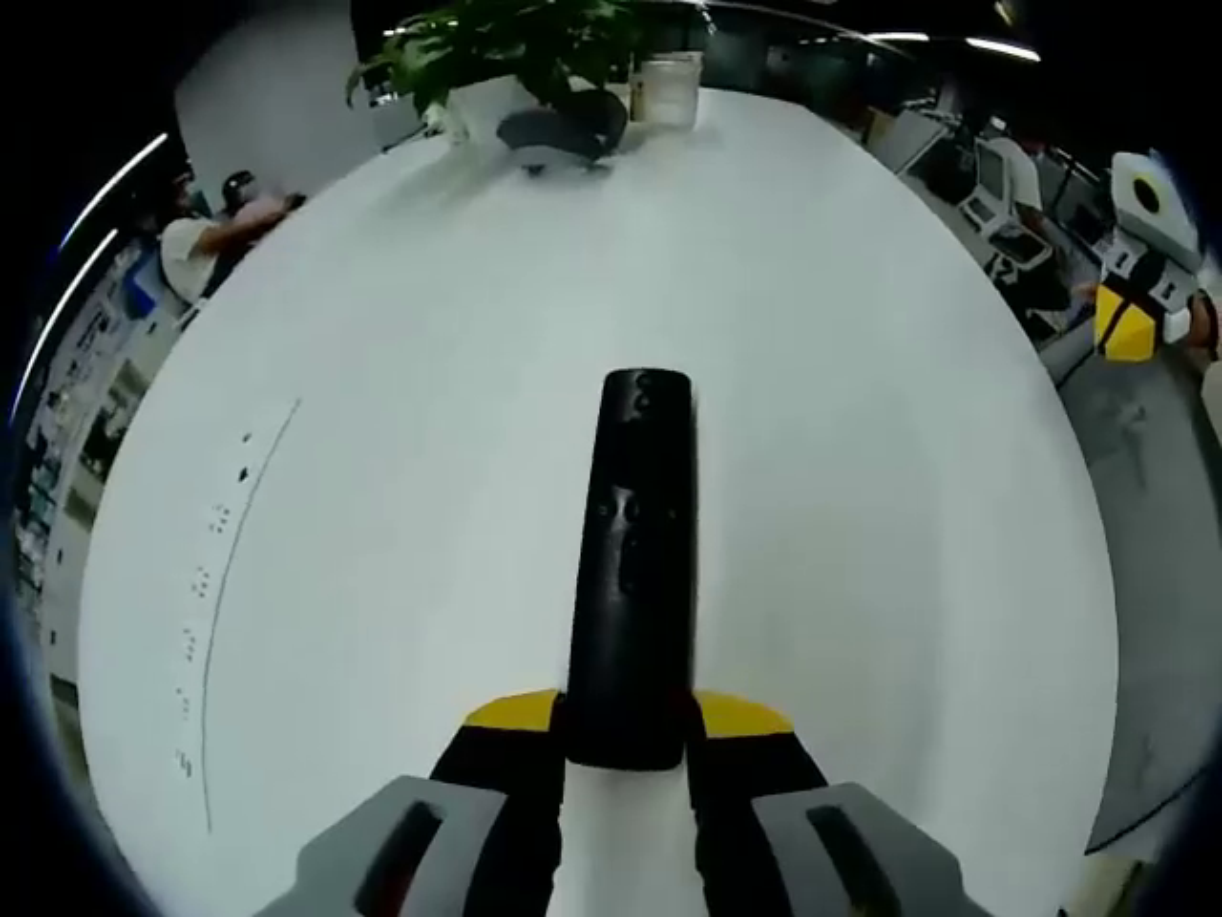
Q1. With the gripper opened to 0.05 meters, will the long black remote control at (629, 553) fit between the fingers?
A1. yes

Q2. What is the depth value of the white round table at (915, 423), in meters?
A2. Roughly 0.177 meters.

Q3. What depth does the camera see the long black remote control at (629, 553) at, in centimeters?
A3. Around 12.5 centimeters.

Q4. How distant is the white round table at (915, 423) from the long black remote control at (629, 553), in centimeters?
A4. Looks like 17.2 centimeters.

